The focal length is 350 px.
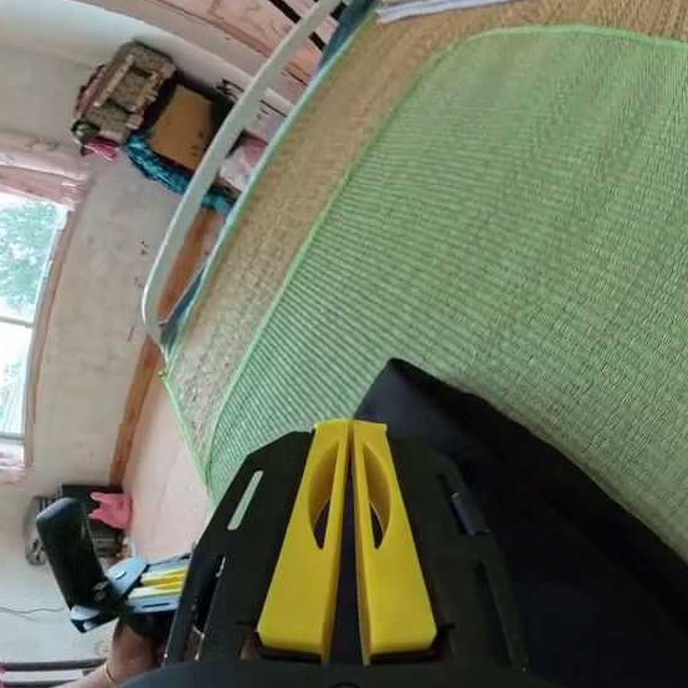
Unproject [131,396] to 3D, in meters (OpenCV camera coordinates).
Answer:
(-1.905, 0.379, 2.739)

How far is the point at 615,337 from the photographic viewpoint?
0.558 ft

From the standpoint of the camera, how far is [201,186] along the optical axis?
596 mm

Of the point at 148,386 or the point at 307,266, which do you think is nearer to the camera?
the point at 307,266

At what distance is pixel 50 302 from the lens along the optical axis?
205.7 centimetres

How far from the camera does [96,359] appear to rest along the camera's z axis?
244.6 cm

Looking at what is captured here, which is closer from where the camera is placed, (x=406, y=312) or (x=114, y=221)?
(x=406, y=312)

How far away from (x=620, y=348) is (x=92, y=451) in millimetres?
3711

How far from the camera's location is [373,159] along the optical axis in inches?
14.98

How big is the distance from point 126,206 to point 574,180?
268.0cm

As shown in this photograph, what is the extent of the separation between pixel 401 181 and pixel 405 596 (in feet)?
1.168

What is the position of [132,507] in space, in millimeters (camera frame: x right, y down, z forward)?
(-1945, 1367, 2528)

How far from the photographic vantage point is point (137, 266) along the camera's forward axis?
2361 millimetres

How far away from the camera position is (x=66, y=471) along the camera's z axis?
2567 millimetres

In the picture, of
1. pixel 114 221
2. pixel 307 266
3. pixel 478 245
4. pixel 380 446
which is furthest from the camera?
pixel 114 221

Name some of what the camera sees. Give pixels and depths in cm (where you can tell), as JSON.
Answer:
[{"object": "mat", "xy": [616, 237], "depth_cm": 18.3}, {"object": "garment", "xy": [641, 622]}]

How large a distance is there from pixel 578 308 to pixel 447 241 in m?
0.120

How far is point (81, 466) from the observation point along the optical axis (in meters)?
2.646
